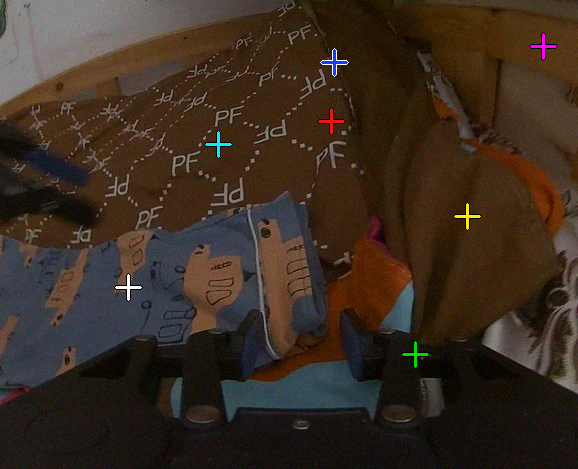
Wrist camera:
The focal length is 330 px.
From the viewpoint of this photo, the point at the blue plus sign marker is 0.314 meters away.
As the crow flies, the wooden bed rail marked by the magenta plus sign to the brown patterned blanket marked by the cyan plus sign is 0.327 meters.
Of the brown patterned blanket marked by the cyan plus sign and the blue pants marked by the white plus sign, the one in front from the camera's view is the blue pants.
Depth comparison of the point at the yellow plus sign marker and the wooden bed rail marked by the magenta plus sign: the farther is the wooden bed rail marked by the magenta plus sign.
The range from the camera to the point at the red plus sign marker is 0.283 meters.
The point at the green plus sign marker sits 0.079 meters from the camera.
